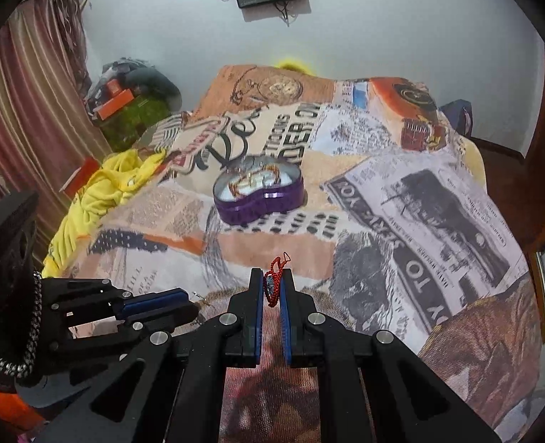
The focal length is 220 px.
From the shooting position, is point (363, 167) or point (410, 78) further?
point (410, 78)

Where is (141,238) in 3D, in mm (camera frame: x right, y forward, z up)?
(-145, 212, -19)

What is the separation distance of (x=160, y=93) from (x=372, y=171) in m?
1.76

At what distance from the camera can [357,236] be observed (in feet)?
0.61

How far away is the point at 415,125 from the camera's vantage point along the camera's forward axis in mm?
347

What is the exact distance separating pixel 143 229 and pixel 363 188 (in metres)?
0.26

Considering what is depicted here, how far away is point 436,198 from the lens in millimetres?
204

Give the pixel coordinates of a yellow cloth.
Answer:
(106,186)

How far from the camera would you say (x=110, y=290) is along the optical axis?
13.1 cm

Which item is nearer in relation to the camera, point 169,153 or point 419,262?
point 419,262

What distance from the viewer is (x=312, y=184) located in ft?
0.89

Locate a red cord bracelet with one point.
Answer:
[274, 275]

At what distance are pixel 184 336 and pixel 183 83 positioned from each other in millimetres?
1833

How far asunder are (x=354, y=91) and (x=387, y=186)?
55.0 centimetres

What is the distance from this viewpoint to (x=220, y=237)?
0.22m

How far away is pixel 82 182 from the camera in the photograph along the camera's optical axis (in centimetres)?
83.2

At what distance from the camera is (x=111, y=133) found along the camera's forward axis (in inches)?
50.91

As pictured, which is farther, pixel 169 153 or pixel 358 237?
pixel 169 153

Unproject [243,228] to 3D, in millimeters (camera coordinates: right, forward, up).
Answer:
(-31, 230, -7)
